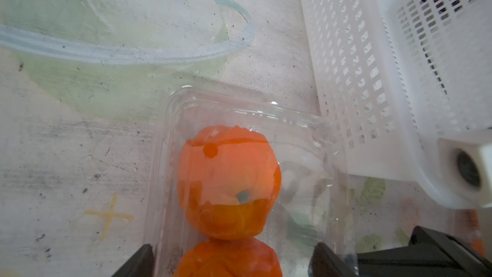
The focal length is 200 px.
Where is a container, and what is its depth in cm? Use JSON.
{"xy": [311, 217], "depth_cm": 19.8}
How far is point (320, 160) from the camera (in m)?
0.219
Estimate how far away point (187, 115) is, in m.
0.185
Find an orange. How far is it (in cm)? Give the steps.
Position in the image: (228, 172)
Edges: (177, 182), (280, 182)
Span in the image = 280 - 177 = 103 px
Physical span ≈ 7.0 cm
Distance from the camera = focal length · physical span / span in the image = 200 · 7.0 / 103 = 13.6 cm
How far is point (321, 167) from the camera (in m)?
0.217
